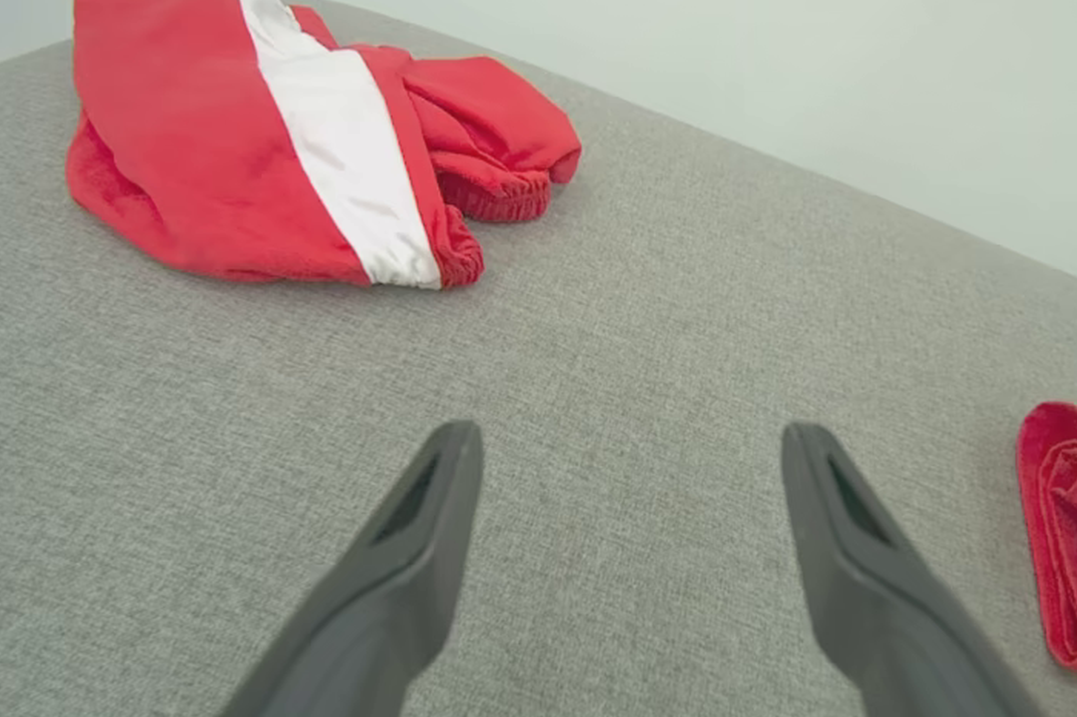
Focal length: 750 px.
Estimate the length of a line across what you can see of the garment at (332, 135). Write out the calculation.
Real size ≈ 18.8 cm
Edges: (80, 121), (579, 149)
Size in the image = √((579 − 80)² + (149 − 121)²) = 500 px
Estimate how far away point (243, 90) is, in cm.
26.9
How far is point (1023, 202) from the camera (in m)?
0.627
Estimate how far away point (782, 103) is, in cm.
61.7
